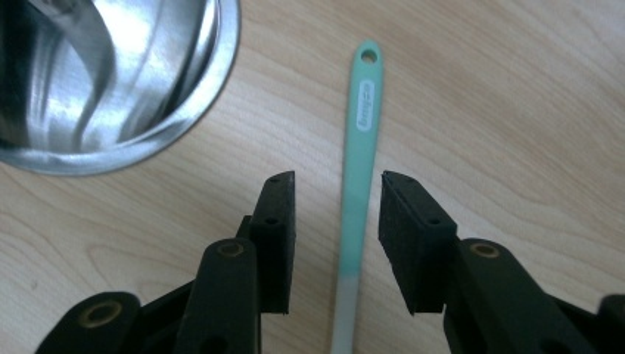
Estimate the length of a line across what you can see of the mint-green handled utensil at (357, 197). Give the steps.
True size ≈ 1.2 cm
Opposite edges: (343, 196), (369, 198)
Size in the image = sqrt((369 - 343)^2 + (198 - 196)^2) = 26 px
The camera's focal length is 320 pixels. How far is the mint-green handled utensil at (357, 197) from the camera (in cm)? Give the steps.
Depth = focal length * true size / size in the image = 320 * 1.2 / 26 = 14.8 cm
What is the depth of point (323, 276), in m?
0.145
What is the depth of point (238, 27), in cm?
15.3
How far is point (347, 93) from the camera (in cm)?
15.4
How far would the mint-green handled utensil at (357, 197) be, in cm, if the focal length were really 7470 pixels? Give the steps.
Depth = focal length * true size / size in the image = 7470 * 1.2 / 26 = 344.8 cm
